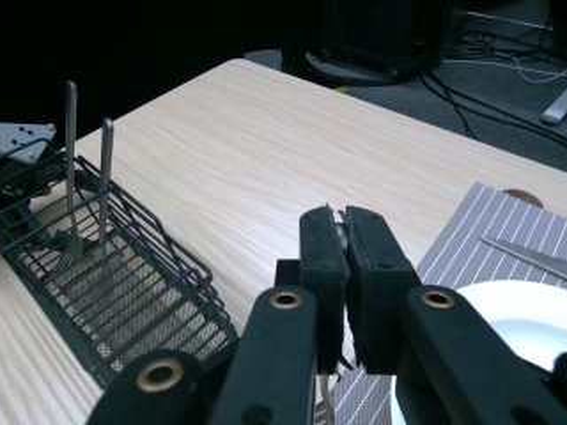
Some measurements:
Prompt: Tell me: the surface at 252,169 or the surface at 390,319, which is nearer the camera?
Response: the surface at 390,319

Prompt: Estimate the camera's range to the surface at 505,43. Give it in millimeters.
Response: 1927 millimetres

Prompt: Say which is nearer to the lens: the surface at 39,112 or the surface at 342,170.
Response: the surface at 342,170

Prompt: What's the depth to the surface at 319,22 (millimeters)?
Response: 1739 millimetres

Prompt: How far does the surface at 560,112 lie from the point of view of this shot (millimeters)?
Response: 1423 millimetres

